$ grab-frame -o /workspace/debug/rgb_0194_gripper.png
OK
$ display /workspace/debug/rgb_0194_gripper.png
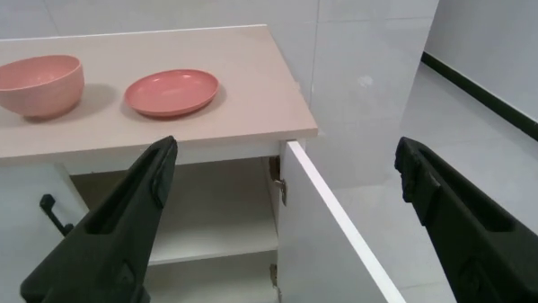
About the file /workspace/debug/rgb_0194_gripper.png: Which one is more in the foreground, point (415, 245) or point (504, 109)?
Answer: point (415, 245)
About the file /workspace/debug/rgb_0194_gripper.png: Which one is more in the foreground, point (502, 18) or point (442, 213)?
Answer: point (442, 213)
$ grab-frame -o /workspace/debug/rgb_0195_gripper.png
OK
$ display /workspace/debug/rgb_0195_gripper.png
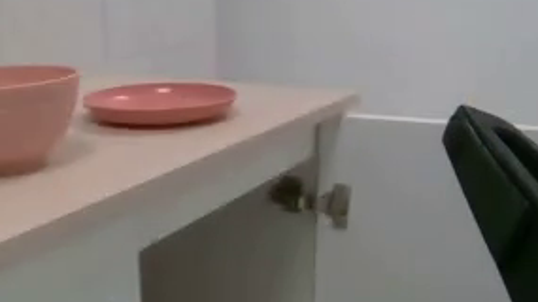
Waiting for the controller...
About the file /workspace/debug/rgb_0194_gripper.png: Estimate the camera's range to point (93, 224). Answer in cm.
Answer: 7.8 centimeters
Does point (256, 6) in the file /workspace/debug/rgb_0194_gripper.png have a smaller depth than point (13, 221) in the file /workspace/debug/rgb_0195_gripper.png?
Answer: no
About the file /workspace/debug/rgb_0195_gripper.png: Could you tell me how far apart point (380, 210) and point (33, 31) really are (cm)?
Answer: 73.7 centimeters
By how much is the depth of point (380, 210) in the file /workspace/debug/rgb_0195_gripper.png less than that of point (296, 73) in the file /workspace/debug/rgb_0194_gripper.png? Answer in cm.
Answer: 25.0 centimeters
